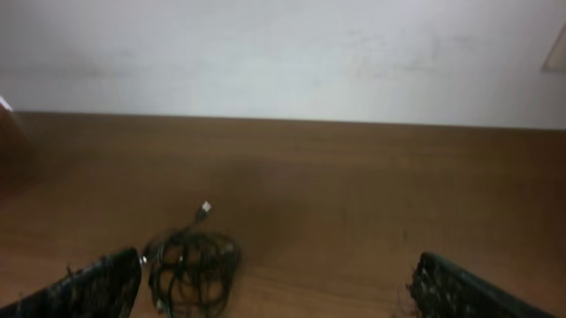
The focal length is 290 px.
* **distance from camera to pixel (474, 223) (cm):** 45.0
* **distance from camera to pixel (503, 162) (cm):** 53.9
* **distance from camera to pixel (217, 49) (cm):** 63.0
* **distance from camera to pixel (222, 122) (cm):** 73.6
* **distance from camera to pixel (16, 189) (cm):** 61.8
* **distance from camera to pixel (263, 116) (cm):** 72.7
